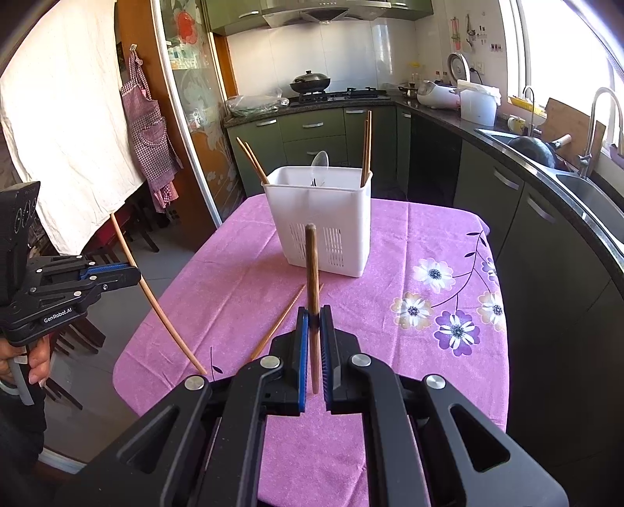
Could you estimate how much farther the point at column 157, row 208 is from the camera than the point at column 348, row 172?
A) 0.9m B) 0.5m
Answer: A
How far away does the point at column 357, row 132 sit from the point where this was shot?
A) 0.6m B) 0.4m C) 1.6m D) 1.0m
Answer: C
Need to know if the point at column 430, row 285 is further from the camera than the point at column 173, row 267.
A) Yes B) No
Answer: B
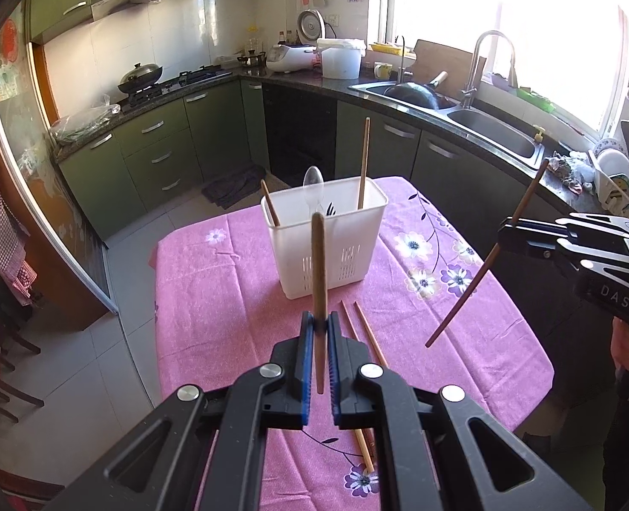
Could you estimate how much farther the point at column 225, row 74 is from the camera than the point at column 382, row 254?
A) 0.2m B) 0.9m C) 0.3m D) 0.5m
Answer: B
How far away does the point at column 313, row 190 sit from the point where this was shot?
A) 0.3m B) 0.2m
Answer: A
Need to know if the point at column 364, row 264 is further from the camera than the point at column 188, row 92.
A) No B) Yes
Answer: A
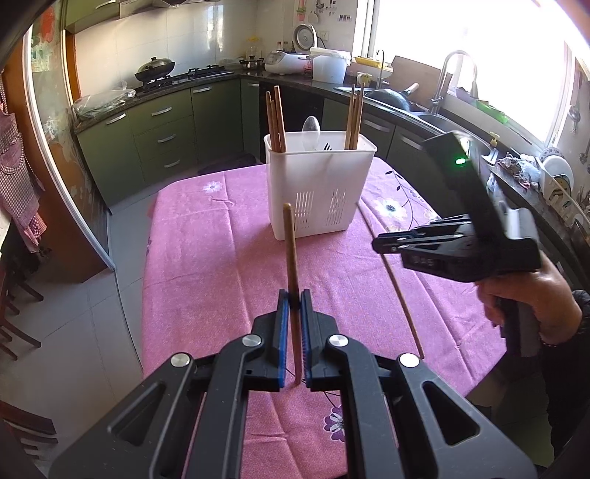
Could you estimate how much farther the point at column 293, row 117 is from the camera than the point at column 399, row 327?
A) 3.7m B) 0.9m C) 2.3m D) 1.5m
Answer: B
How far away does the point at column 331, row 58 sit from the point where this was shot?
A) 1.5m B) 0.9m
Answer: B
Need to know if the point at column 124, row 115 is further from the camera than the point at column 149, row 339.
A) No B) Yes
Answer: B
